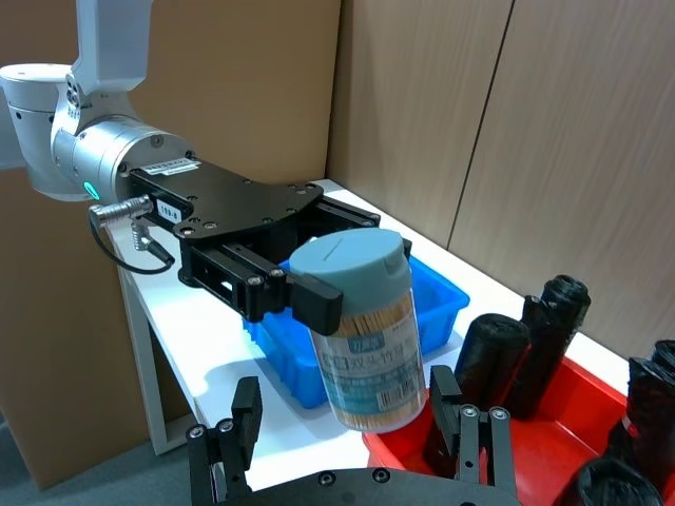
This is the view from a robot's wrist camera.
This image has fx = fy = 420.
Operator: From this vantage point, how far off is the held cotton swab tub @ (x=369, y=328)? I need it in centimeters. Reply in plain English.
Robot: The depth of the held cotton swab tub @ (x=369, y=328) is 16.2 centimeters.
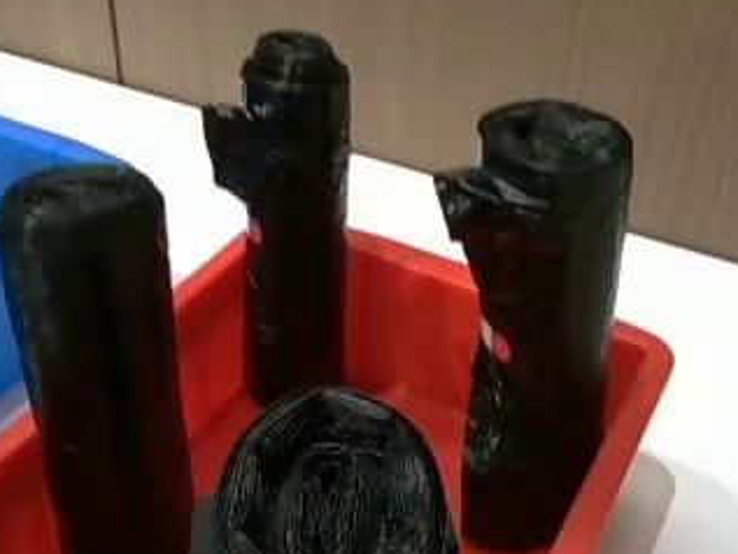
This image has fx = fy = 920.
Operator: From this vantage point, how far off is the black tube @ (x=327, y=499)? I need it in centimeters. Reply in plain English.
Robot: The depth of the black tube @ (x=327, y=499) is 14.2 centimeters.
